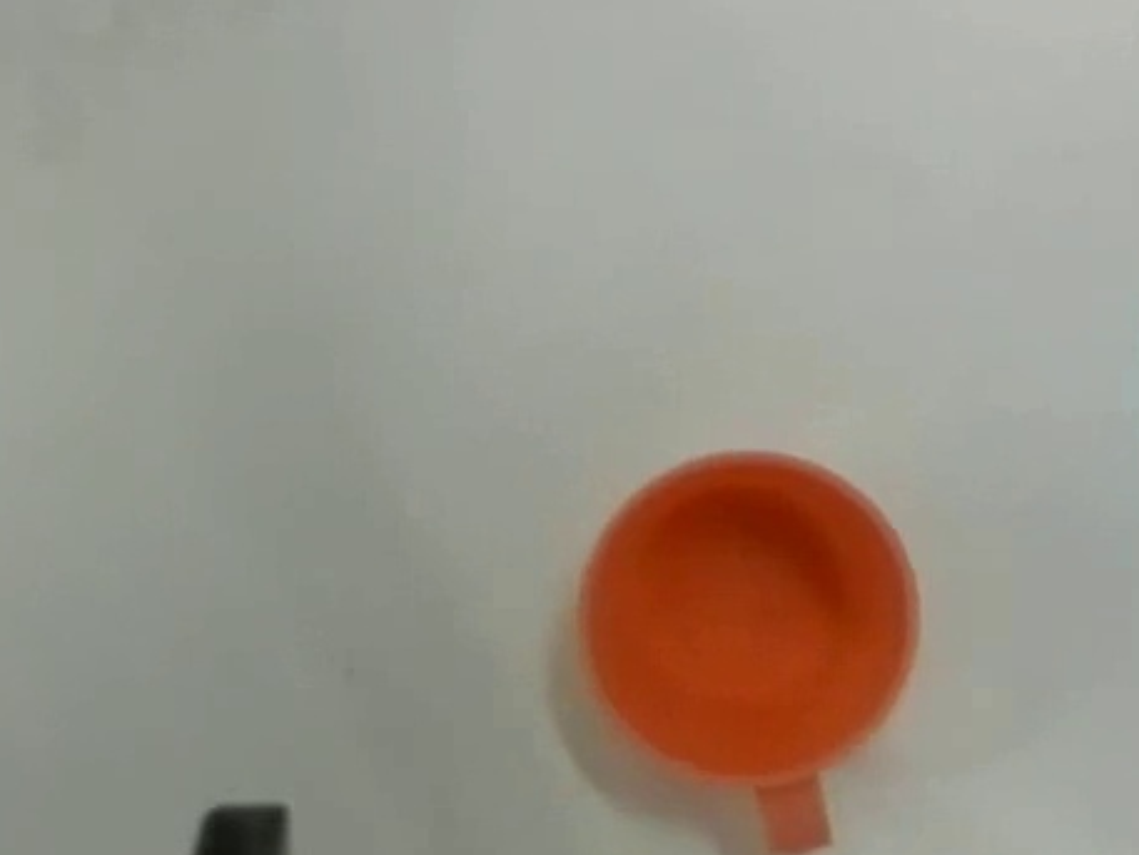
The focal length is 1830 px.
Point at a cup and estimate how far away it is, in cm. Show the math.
Location: (751, 619)
Opposite edges: (673, 774), (821, 466)
Size in the image = √((821 - 673)² + (774 - 466)²) = 342 px
Physical size ≈ 6.2 cm
Depth = focal length · physical size / size in the image = 1830 · 6.2 / 342 = 33.2 cm
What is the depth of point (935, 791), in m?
0.353
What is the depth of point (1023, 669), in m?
0.347
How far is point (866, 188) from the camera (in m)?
0.334
